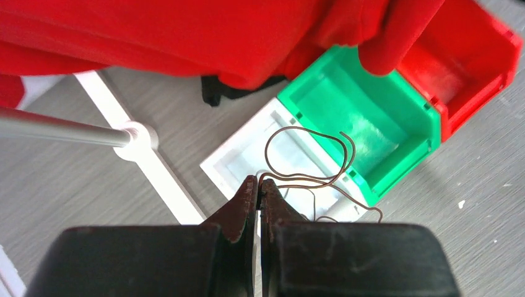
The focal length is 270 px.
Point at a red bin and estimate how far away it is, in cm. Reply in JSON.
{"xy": [458, 65], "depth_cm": 36.6}
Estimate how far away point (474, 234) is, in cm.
35.7
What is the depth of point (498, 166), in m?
0.360
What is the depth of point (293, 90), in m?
0.309
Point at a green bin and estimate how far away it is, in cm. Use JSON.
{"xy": [340, 99], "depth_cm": 38.1}
